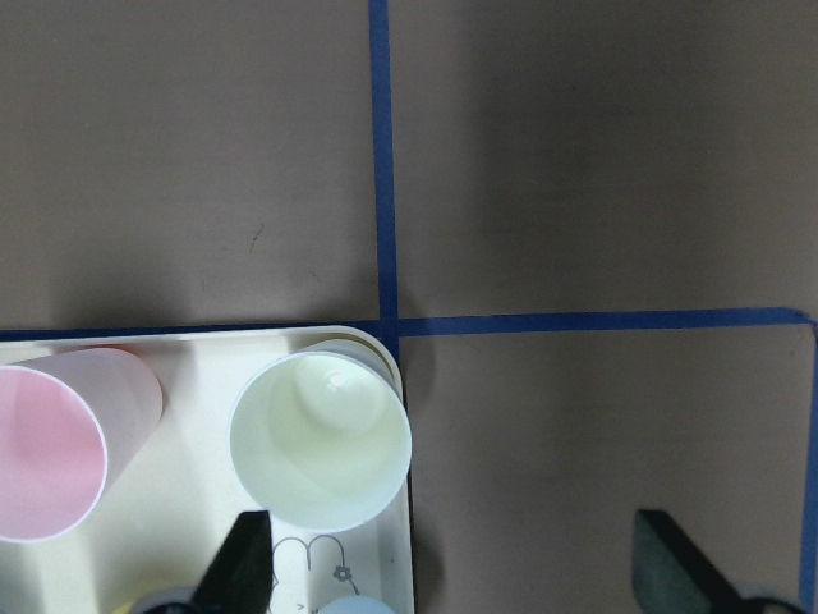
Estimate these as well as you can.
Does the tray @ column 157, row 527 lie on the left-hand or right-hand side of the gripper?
Left.

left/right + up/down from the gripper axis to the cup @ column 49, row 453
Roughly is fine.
196mm to the left, 30mm down.

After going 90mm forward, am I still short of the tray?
Yes.

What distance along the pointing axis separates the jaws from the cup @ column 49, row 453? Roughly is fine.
133mm.

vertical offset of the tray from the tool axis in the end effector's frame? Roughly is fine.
87mm down.

